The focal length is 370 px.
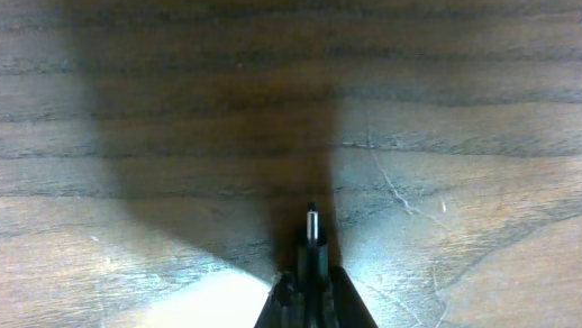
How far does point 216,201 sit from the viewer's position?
0.08 metres

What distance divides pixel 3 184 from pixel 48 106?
2.2 cm

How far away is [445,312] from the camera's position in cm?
10.4

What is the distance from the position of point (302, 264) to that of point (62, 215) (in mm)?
54

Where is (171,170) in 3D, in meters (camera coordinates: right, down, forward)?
(-0.024, 0.001, 0.076)

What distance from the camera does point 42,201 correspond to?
0.08 meters

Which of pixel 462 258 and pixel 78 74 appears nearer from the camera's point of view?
pixel 78 74

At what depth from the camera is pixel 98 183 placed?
76 millimetres

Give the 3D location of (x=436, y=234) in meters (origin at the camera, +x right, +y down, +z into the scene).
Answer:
(0.036, 0.017, 0.088)

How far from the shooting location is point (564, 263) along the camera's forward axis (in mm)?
97

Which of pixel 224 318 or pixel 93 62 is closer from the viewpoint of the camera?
pixel 93 62

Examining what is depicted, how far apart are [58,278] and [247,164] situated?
56 millimetres

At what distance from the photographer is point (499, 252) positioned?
9.3 centimetres

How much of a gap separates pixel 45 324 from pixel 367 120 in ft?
0.32

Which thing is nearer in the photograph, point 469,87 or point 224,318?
point 469,87

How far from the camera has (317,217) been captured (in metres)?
0.08

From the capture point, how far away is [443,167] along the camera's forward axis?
0.08 metres

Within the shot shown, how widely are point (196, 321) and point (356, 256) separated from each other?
0.156 ft

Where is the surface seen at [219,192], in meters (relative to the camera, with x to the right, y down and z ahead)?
(-0.015, 0.006, 0.079)

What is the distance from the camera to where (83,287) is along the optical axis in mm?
91

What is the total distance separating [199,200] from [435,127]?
5.2cm
